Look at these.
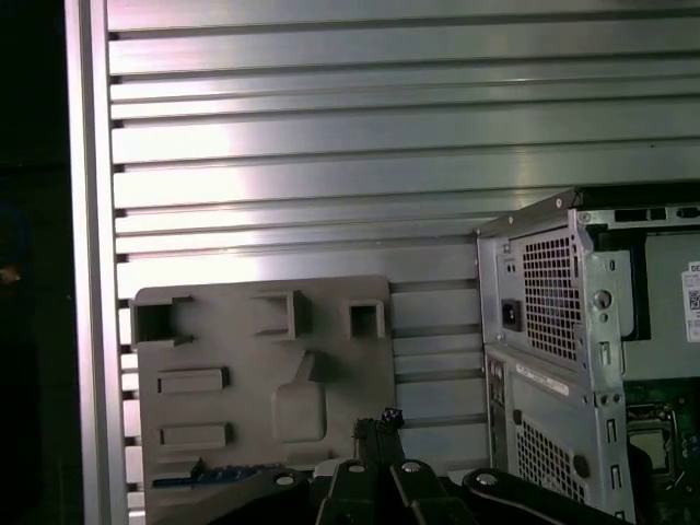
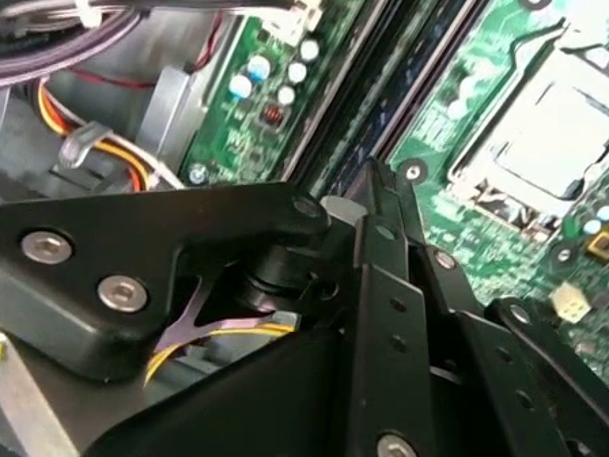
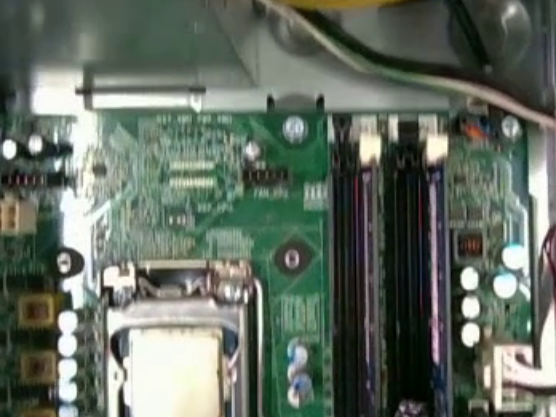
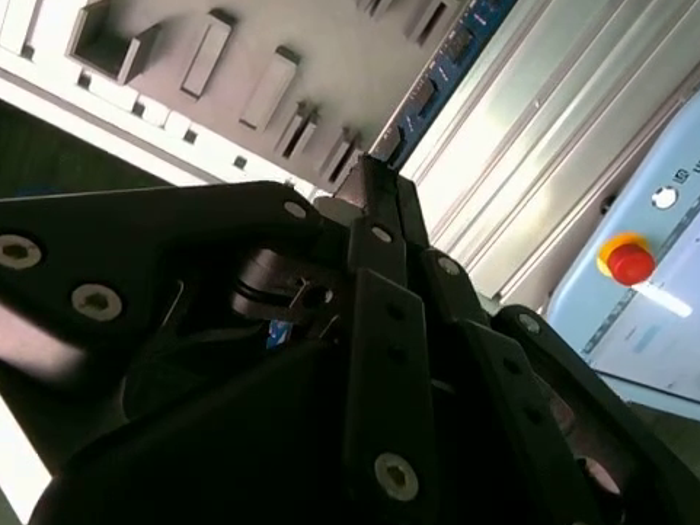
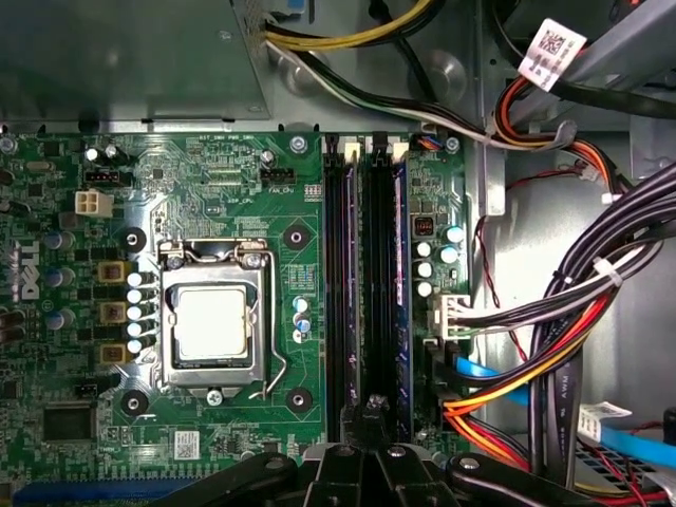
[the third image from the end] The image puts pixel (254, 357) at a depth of 21.2 cm.
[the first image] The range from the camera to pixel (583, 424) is 22.0 cm.
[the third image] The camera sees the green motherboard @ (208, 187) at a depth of 21.5 cm.
